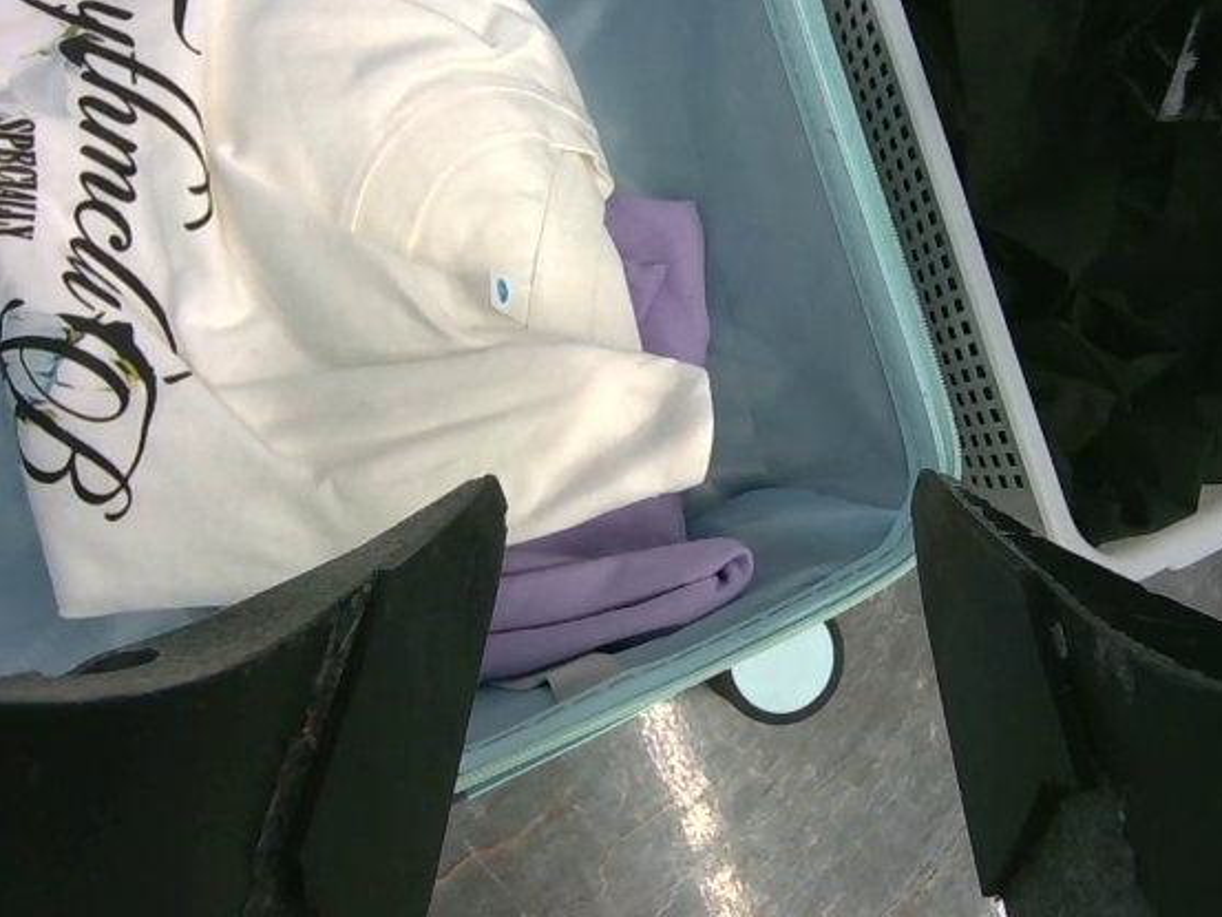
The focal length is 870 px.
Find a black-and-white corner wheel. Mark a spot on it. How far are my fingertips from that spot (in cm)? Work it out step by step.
Where the fingertips would meet: pixel (707, 498), depth ≈ 14.9 cm
Black-and-white corner wheel: pixel (781, 686), depth ≈ 35.2 cm
Forward = object depth - fingertip depth = 35.2 - 14.9 = 20.3 cm
Right of the fingertips ≈ 2.8 cm
Down from the fingertips ≈ 10.2 cm
Total distance = √(forward² + right² + down²) = √(20.3² + 2.8² + 10.2²) = 22.9 cm
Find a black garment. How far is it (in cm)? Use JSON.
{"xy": [1183, 297], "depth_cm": 46.0}
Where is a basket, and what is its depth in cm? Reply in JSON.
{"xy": [1006, 451], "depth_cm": 36.8}
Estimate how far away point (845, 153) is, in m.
0.32
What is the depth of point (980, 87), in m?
0.37
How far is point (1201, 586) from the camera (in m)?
0.54
